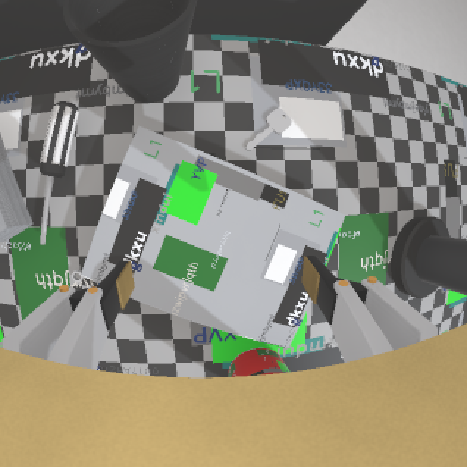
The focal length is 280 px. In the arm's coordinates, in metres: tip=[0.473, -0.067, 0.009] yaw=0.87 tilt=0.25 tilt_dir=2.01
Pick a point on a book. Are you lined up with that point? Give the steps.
Book: at (210, 240)
Going straight down, the gripper lands at: (209, 256)
Offset right in the image ≈ 0.001 m
Offset up in the image ≈ 0.013 m
Image right, in the arm's axes = (cos(yaw), sin(yaw)) = (cos(0.87), sin(0.87)) = (0.645, 0.764)
Image up, in the arm's axes = (-sin(yaw), cos(yaw)) = (-0.764, 0.645)
Move = offset right × image right + offset up × image up = 0.001 × (0.645, 0.764) + 0.013 × (-0.764, 0.645) = (-0.009, 0.009) m
New position = tip + move = (0.473, -0.067) + (-0.009, 0.009) = (0.464, -0.058) m
Length of the move = √((-0.009)² + 0.009²) = 0.013 m
Lined up (within 0.02 m)? 0.013 < 0.02, so yes
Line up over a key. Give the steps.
Key: at (273, 127)
Going straight down, the gripper lands at: (209, 256)
Offset right in the image ≈ 0.060 m
Offset up in the image ≈ 0.102 m
Image right, in the arm's axes = (cos(yaw), sin(yaw)) = (cos(0.87), sin(0.87)) = (0.645, 0.764)
Image up, in the arm's axes = (-sin(yaw), cos(yaw)) = (-0.764, 0.645)
Move = offset right × image right + offset up × image up = 0.060 × (0.645, 0.764) + 0.102 × (-0.764, 0.645) = (-0.039, 0.112) m
New position = tip + move = (0.473, -0.067) + (-0.039, 0.112) = (0.434, 0.045) m
Length of the move = √((-0.039)² + 0.112²) = 0.119 m
Lined up already (within 0.02 m)? 0.119 ≥ 0.02, so no
